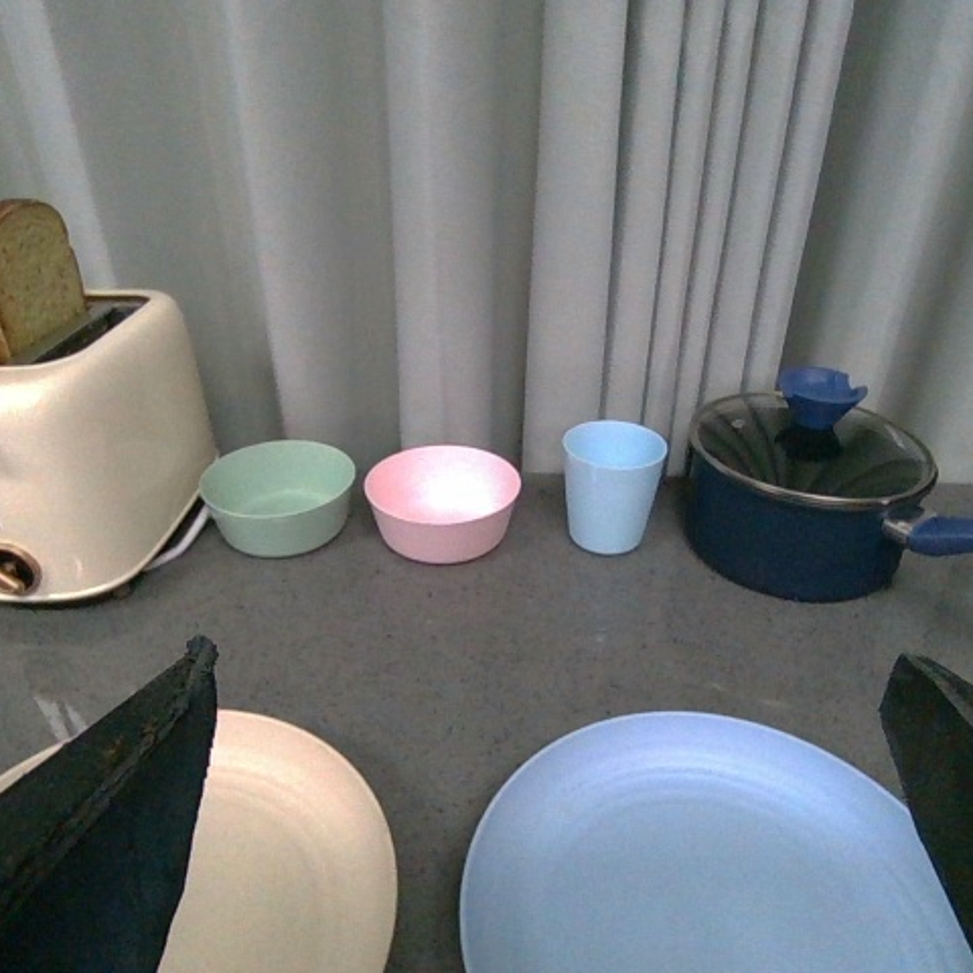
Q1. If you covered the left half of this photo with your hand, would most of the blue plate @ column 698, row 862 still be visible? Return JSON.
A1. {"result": "yes"}

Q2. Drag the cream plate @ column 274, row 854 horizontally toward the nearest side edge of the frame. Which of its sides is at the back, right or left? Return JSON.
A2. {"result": "right"}

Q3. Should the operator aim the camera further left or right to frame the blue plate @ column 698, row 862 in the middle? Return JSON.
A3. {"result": "right"}

